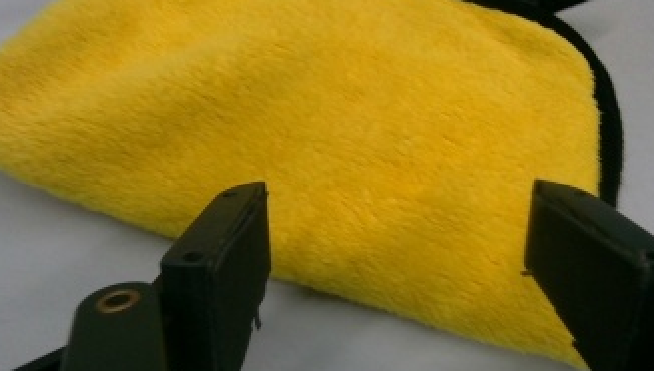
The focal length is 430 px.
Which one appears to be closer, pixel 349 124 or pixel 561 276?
pixel 561 276

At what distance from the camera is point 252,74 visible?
0.147 meters

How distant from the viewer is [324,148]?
0.464 feet

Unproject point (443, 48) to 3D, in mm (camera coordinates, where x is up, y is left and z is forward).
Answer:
(54, -46, 169)

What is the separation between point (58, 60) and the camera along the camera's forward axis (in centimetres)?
14.1

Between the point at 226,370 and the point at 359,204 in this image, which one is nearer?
the point at 226,370

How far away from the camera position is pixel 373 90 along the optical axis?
0.155 m

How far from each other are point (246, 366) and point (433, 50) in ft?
0.427

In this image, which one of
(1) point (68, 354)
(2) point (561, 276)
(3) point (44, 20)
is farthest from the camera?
(3) point (44, 20)

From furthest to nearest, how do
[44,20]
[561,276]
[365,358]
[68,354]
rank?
[44,20], [365,358], [561,276], [68,354]

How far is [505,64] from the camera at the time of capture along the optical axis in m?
0.167

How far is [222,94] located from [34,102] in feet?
0.178

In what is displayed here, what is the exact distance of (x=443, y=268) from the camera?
5.02 inches

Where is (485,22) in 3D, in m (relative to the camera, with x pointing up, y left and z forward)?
(0.069, -0.067, 0.178)

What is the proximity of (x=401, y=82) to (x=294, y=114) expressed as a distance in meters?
0.043

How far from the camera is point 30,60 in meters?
0.138

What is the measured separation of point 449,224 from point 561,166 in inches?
1.93

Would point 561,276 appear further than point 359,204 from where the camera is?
No

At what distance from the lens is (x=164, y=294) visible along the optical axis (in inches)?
2.66

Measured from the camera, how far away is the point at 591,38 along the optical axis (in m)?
0.207

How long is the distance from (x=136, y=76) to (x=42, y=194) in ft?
0.155

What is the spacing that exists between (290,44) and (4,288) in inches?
4.50

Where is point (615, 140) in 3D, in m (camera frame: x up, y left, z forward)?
(0.018, -0.117, 0.168)
